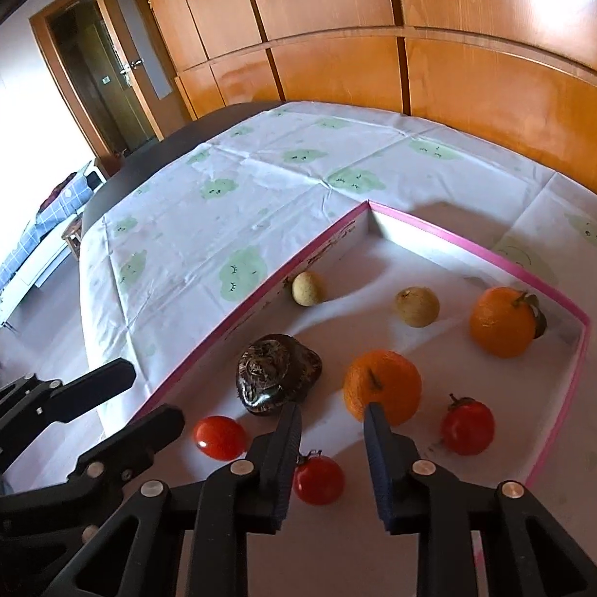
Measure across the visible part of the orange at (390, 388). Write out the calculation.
True span ~ 3.8 cm
Endpoints: (344, 381), (421, 393)
Apparent span = sqrt((421 - 344)**2 + (393 - 381)**2) = 78 px
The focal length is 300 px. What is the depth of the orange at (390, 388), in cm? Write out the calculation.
Depth = focal length * true span / apparent span = 300 * 3.8 / 78 = 14.6 cm
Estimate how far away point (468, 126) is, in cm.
33.8
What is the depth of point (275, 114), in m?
0.487
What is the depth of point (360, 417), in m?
0.143
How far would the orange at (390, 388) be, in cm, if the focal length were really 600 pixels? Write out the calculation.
Depth = focal length * true span / apparent span = 600 * 3.8 / 78 = 29.2 cm
